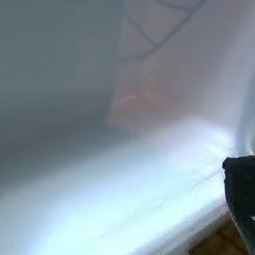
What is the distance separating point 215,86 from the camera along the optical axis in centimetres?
45.3

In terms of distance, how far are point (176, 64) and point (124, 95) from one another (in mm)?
83

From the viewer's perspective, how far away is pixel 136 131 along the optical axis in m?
0.455

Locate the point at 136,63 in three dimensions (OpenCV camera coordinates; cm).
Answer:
(1.0, -8.7, 50.7)

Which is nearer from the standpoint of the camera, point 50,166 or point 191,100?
point 50,166

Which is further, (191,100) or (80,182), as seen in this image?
(191,100)

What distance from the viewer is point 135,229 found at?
31.8 cm

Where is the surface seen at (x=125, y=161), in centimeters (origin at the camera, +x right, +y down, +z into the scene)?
(-0.4, 3.7, 40.0)

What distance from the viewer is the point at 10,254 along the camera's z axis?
0.877ft

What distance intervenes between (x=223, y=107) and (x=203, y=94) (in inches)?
1.18

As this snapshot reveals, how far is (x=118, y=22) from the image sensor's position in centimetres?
46.3

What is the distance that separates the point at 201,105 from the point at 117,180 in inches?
6.55

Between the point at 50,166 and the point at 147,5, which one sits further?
the point at 147,5

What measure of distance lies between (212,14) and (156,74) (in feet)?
0.357

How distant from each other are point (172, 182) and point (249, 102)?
0.134 meters

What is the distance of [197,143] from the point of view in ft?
1.469

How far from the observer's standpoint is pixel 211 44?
1.448 ft

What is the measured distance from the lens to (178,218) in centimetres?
34.1

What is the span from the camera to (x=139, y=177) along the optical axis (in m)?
0.379

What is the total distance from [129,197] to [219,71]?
193mm

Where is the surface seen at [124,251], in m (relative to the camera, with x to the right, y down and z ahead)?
(-0.003, 0.101, 0.297)
